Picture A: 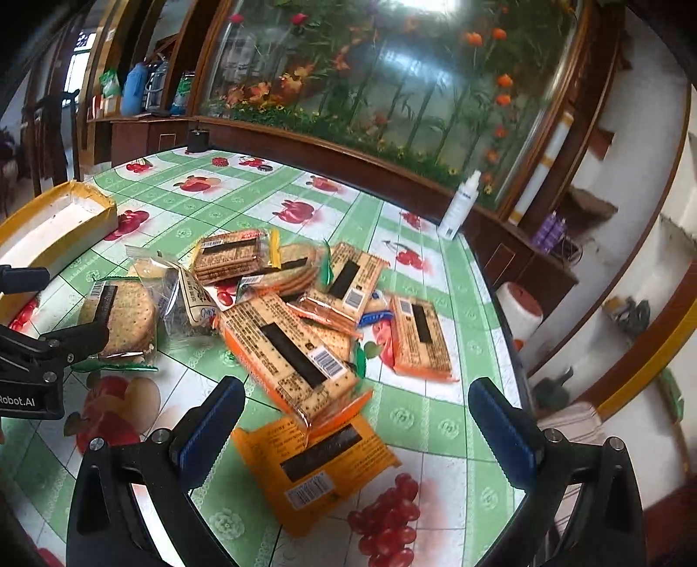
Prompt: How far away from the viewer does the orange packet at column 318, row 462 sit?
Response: 14.7 cm

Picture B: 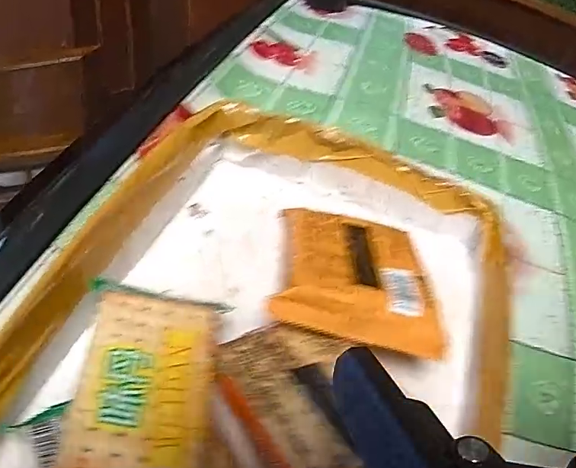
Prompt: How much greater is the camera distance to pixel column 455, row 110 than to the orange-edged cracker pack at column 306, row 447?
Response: 26.9 cm

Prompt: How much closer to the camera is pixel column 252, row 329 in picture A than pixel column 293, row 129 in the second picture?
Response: 9.2 cm

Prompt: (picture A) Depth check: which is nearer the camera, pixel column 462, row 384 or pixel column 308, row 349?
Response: Pixel column 308, row 349

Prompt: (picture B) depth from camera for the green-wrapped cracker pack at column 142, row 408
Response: 14.2 cm

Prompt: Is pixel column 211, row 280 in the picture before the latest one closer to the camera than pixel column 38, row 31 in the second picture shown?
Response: Yes

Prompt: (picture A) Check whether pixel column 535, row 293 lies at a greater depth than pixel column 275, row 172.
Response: Yes

